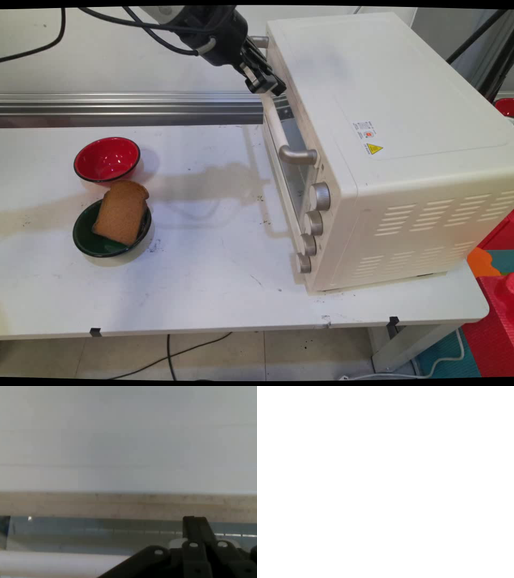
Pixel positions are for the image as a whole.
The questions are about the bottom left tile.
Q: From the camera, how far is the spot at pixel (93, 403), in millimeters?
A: About 264 mm from the camera.
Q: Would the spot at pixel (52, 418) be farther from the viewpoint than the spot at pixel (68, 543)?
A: Nope
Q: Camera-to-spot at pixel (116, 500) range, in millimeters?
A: 232 mm.
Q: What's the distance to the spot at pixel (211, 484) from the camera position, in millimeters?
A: About 215 mm.
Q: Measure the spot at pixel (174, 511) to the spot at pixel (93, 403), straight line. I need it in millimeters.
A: ~110 mm
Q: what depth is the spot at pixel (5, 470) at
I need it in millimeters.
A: 247 mm.
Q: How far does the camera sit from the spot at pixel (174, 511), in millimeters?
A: The depth is 238 mm.
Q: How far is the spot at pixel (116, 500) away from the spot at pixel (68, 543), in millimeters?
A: Somewhere around 297 mm.
